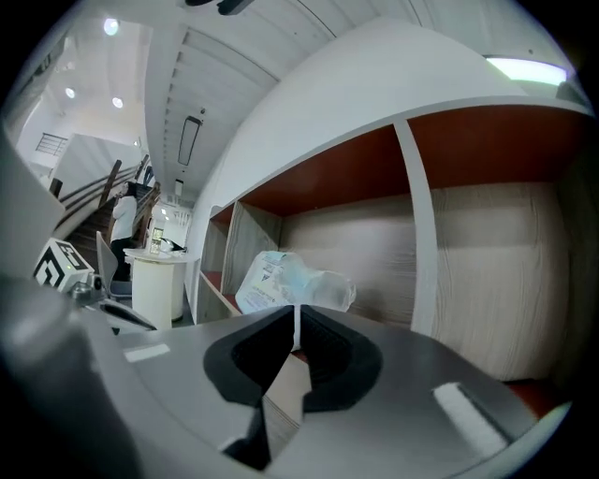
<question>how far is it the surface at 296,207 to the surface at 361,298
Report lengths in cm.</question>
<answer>21.8 centimetres</answer>
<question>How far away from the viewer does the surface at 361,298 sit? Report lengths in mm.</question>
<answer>201 millimetres</answer>
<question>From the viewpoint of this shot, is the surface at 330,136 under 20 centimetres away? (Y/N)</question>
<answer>N</answer>
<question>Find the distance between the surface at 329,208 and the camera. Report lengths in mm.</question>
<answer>277 millimetres</answer>
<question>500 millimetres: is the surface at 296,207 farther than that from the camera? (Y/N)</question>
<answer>N</answer>
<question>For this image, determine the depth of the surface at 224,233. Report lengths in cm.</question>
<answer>53.7 centimetres</answer>
